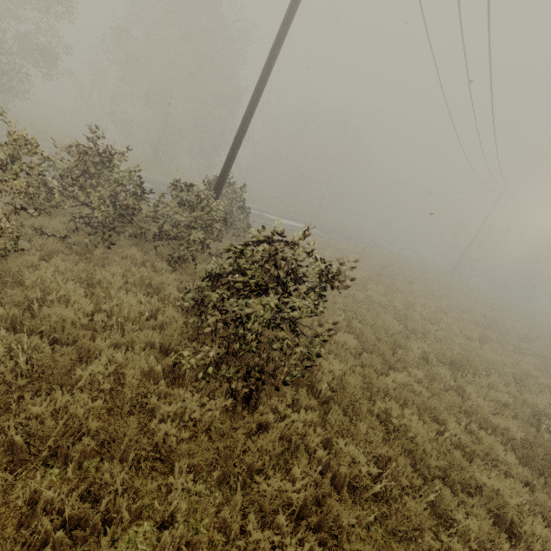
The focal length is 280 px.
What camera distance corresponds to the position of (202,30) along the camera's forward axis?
89.1 ft

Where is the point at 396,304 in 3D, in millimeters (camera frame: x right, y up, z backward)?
(5545, -1331, -12683)

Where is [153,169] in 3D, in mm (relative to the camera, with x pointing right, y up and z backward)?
(-10284, 8902, -23492)

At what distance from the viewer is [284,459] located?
165 inches

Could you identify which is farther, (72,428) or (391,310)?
(391,310)

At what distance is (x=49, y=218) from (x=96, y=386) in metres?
5.68

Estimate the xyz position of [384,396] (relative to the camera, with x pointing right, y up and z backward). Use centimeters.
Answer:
(261, -290, -663)

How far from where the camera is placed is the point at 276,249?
4.47m

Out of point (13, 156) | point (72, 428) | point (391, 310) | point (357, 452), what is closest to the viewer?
point (72, 428)

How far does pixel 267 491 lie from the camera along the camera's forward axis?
3.19 meters

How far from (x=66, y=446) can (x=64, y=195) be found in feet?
19.9

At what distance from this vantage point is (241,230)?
12.6m

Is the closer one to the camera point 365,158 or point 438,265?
point 438,265

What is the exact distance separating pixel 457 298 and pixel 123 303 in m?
23.5

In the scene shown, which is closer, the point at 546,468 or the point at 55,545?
the point at 55,545

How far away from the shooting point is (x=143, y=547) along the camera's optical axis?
2747 mm

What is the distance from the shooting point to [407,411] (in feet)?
17.9

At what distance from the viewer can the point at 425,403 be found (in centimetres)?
622

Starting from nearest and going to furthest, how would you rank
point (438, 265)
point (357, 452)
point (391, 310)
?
point (357, 452) < point (391, 310) < point (438, 265)
